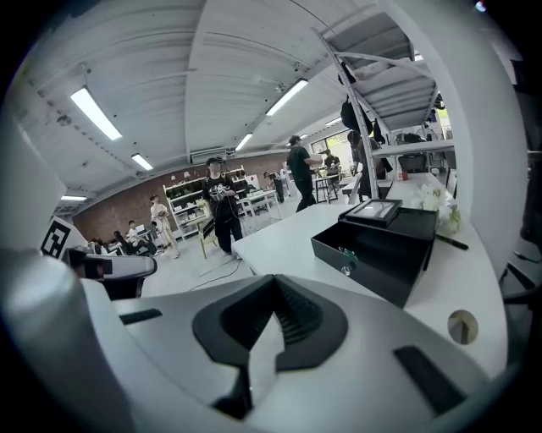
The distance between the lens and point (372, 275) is 0.17 metres.
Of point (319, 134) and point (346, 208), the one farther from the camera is point (319, 134).
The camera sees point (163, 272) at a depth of 1.89 metres.
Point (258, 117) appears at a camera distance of 3.07 metres.
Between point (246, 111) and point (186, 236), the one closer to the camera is point (246, 111).
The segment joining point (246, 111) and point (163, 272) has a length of 4.05 metres.
